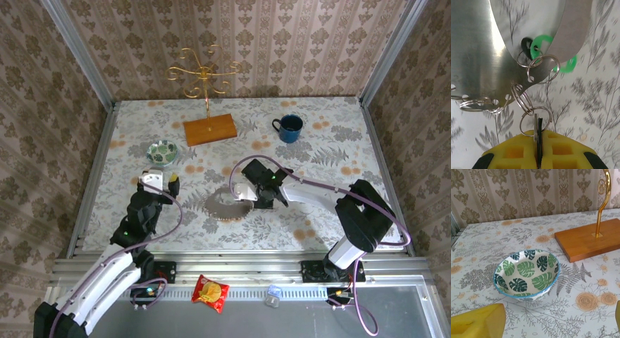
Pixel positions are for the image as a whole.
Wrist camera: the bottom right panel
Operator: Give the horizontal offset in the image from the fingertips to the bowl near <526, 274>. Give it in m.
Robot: left: 0.069
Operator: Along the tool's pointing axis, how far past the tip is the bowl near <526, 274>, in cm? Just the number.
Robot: 21.5
